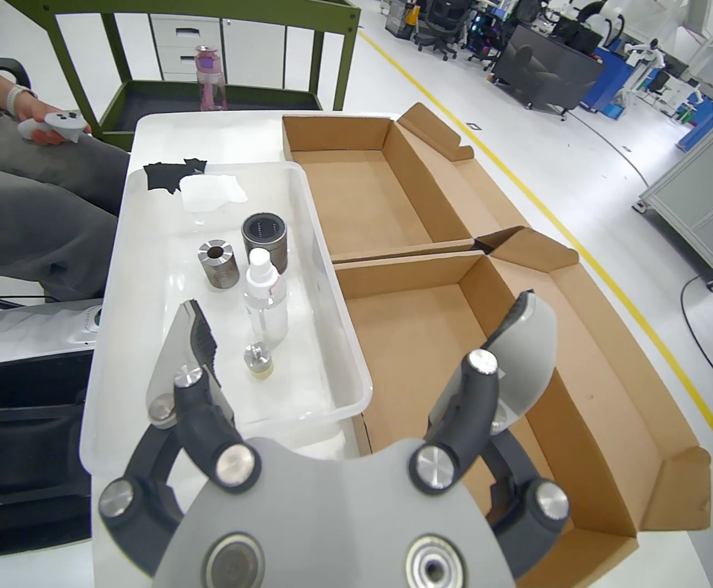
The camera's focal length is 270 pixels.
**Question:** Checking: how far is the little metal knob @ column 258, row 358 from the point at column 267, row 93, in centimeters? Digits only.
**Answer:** 105.3

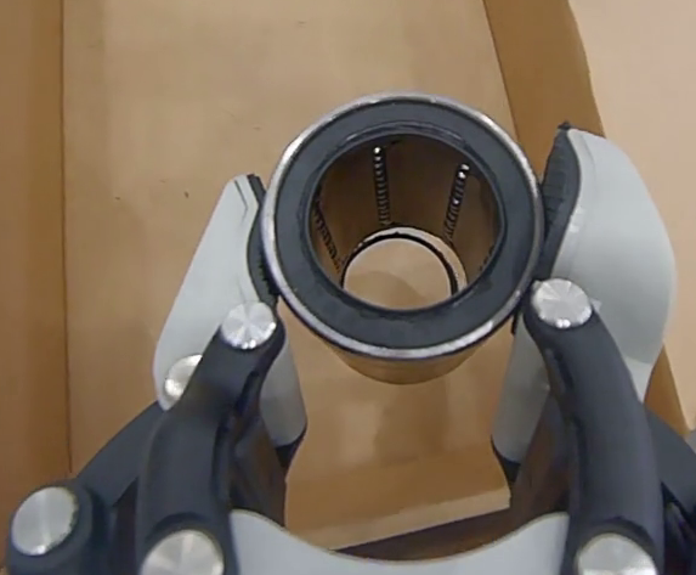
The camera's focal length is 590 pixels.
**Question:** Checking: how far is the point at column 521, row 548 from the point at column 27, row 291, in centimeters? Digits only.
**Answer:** 20.9

